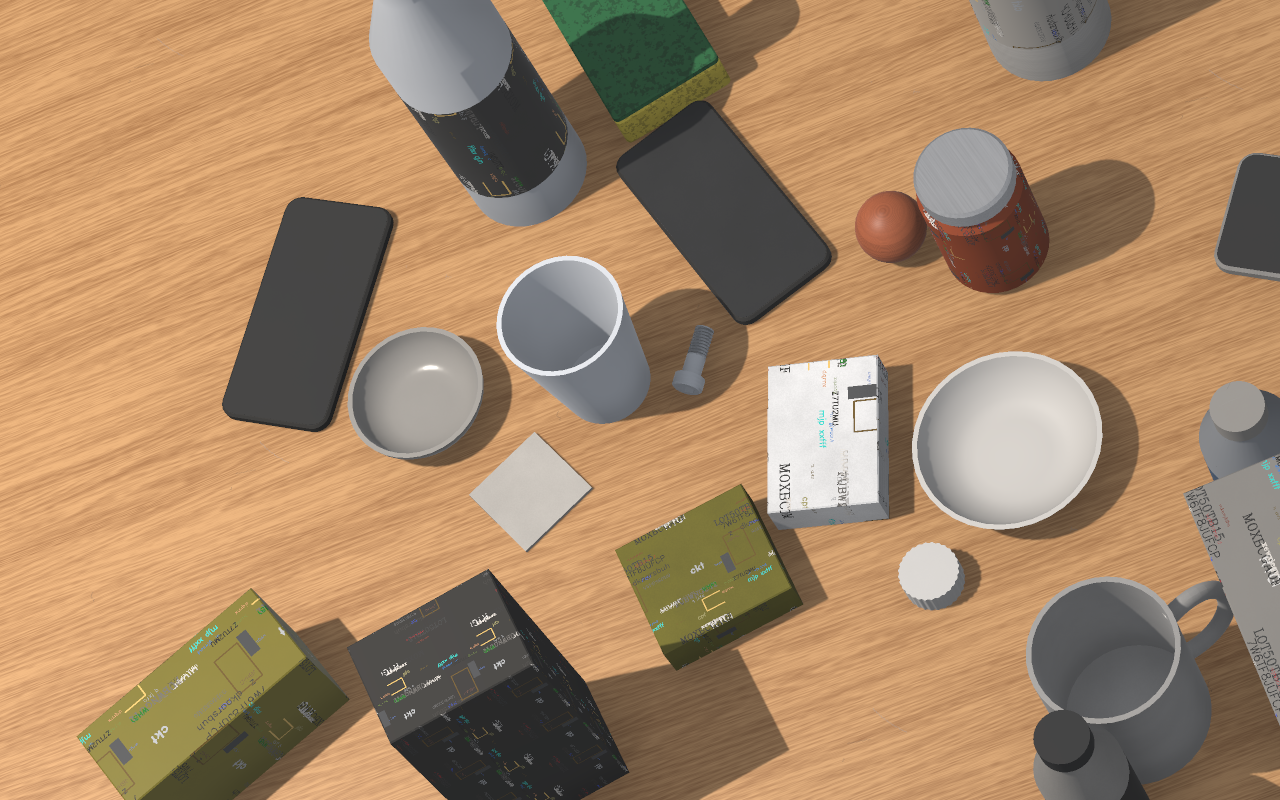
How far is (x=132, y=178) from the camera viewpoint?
264.0 centimetres

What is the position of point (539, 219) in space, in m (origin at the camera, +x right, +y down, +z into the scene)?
(-0.062, -0.111, 2.536)

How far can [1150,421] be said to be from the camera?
2369 millimetres

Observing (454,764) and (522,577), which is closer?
(454,764)

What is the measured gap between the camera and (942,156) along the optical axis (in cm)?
235.9

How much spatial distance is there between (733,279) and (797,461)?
14.1 cm

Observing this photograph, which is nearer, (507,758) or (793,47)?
(507,758)

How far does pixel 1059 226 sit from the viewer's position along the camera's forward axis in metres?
2.436

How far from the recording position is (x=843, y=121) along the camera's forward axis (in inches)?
98.72

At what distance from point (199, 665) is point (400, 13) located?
396 millimetres

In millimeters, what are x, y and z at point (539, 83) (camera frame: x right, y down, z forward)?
(-60, -189, 2466)

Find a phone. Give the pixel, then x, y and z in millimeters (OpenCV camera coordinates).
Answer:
(723,212), at (51, -114, 2496)

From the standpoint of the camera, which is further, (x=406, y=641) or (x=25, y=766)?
(x=25, y=766)

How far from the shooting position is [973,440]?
2391 mm

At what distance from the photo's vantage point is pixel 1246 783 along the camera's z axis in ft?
7.430

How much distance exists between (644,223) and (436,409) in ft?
0.560

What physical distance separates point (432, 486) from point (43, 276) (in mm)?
321

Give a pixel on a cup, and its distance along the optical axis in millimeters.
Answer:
(575, 338), 2475 millimeters

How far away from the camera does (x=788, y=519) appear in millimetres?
2393
